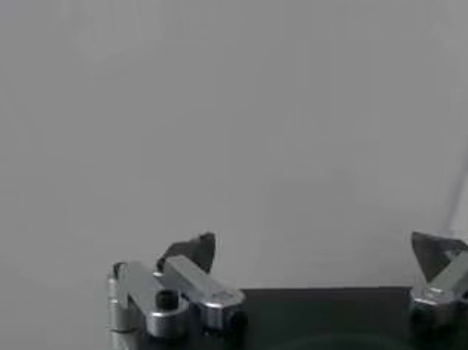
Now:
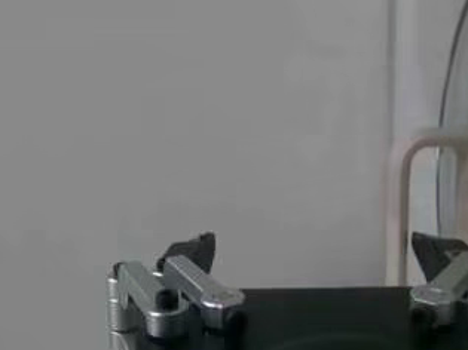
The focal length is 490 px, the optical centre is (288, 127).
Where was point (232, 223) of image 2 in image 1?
[316, 189]
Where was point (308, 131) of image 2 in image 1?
[401, 126]
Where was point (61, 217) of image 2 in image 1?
[174, 152]
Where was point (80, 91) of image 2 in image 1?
[214, 50]
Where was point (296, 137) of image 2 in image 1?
[389, 128]
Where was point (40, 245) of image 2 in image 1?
[152, 171]
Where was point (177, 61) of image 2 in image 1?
[302, 42]
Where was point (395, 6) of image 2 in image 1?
out of view
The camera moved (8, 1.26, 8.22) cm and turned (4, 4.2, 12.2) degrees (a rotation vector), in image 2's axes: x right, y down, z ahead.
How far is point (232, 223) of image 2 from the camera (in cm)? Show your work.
Match in image 1: (316, 189)
Lens distortion: small
Corrected for the turn = (316, 189) rotated by (-4, -4.2, -12.2) degrees = (297, 220)
Parallax in x = 297 - 232 = 65 px
Pixels from centre = 297 - 288 = 9 px
Depth = (focal length · move right - pixels from centre · move ahead) / parallax = (490 · 8 - 9 · 8.22) / 65 = (3920 - 73.98) / 65 = 3846.02 / 65 = 59.2 cm
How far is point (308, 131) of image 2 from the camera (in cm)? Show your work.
Match in image 1: (401, 126)
Lens distortion: small
Corrected for the turn = (401, 126) rotated by (-4, -4.2, -12.2) degrees = (365, 140)
Parallax in x = 365 - 308 = 57 px
Pixels from centre = 365 - 288 = 77 px
Depth = (focal length · move right - pixels from centre · move ahead) / parallax = (490 · 8 - 77 · 8.22) / 57 = (3920 - 632.94) / 57 = 3287.06 / 57 = 57.7 cm
